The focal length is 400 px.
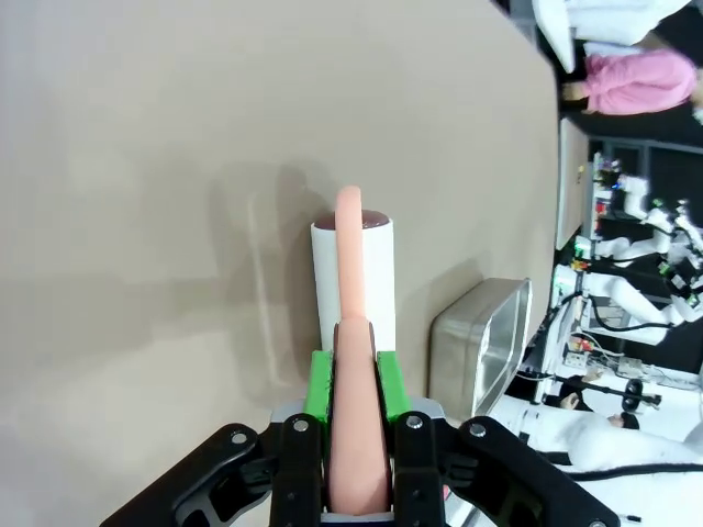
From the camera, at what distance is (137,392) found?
0.501 feet

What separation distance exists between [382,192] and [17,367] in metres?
0.241

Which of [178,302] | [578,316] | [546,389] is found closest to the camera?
[178,302]

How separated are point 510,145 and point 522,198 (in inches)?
4.26

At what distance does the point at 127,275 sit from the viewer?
144 mm

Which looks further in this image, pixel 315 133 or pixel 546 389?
pixel 546 389

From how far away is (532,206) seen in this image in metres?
0.642

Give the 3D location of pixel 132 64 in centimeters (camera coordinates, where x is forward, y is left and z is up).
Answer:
(12.8, 8.7, 8.2)

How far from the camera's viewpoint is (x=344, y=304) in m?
0.169

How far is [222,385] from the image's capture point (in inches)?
7.48

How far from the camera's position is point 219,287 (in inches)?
7.15

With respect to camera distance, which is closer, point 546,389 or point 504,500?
point 504,500

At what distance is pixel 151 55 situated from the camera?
0.435 feet

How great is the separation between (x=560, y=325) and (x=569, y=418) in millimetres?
1364

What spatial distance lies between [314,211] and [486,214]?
0.958ft

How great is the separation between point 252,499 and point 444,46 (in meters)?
0.369

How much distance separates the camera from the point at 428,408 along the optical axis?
4.63 inches

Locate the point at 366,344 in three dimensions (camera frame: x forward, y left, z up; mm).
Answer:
(149, -6, -28)

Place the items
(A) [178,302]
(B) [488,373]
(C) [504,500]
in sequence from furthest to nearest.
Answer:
(B) [488,373] > (A) [178,302] > (C) [504,500]

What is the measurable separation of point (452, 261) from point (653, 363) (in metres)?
4.491

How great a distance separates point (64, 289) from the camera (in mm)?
123

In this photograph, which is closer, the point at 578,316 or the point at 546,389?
the point at 546,389

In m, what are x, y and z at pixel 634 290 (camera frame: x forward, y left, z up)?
(1.508, -1.299, -0.094)
